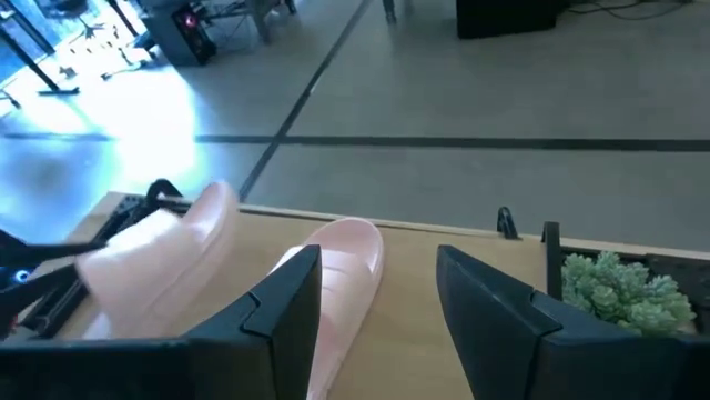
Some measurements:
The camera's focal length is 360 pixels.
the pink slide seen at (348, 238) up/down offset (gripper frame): Down by 12 centimetres
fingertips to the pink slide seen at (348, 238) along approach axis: 25 centimetres
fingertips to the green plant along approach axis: 16 centimetres
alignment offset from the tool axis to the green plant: Right by 23 centimetres, then down by 13 centimetres
